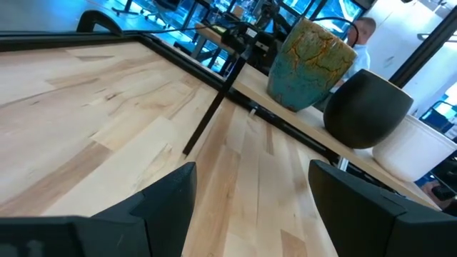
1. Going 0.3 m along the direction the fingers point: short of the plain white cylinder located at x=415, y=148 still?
no
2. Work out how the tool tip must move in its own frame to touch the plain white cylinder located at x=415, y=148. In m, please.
right: 0.285 m / down: 0.097 m / forward: 0.239 m
